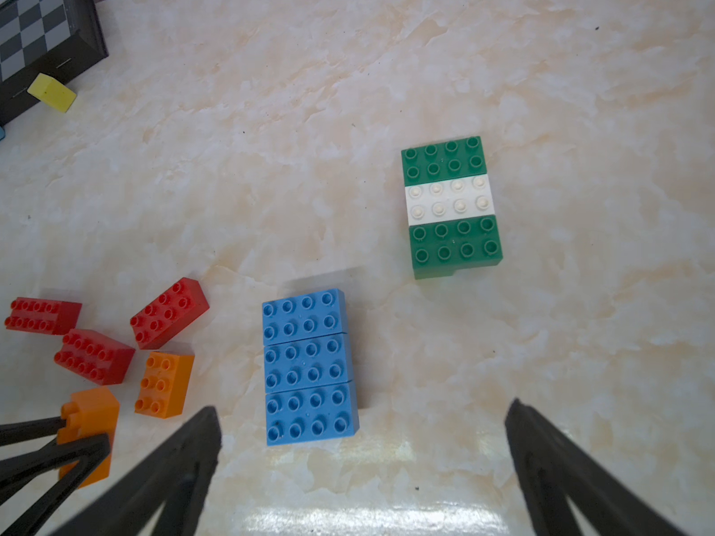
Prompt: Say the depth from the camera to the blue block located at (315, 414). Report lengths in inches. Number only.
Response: 8.3

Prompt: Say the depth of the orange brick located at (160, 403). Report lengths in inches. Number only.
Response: 10.0

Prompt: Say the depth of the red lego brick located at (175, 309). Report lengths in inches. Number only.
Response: 11.0

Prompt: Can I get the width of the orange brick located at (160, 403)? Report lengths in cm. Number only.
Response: 3.8

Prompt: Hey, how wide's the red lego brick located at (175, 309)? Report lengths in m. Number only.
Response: 0.036

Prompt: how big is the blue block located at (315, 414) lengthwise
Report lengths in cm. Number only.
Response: 6.7

